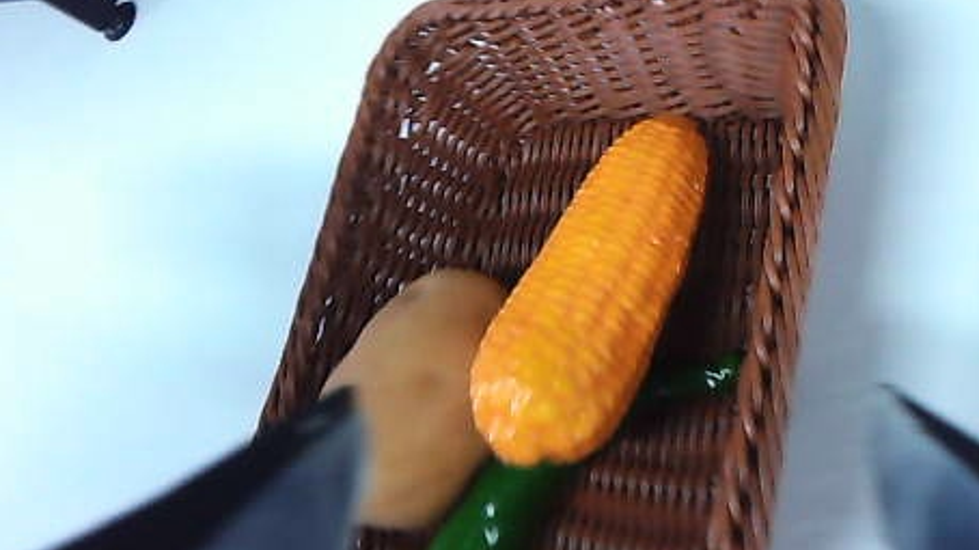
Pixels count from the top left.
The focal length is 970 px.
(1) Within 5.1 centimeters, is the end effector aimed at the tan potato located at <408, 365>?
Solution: No
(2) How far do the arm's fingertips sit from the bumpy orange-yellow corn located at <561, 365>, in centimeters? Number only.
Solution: 15.8
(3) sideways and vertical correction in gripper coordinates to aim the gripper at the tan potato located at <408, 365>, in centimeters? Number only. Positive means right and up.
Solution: [-7.0, -8.7]
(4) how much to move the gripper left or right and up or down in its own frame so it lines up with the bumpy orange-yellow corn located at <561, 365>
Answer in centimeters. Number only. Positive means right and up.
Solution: [-1.7, -6.7]
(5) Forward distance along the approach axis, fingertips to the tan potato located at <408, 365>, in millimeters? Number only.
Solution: 177
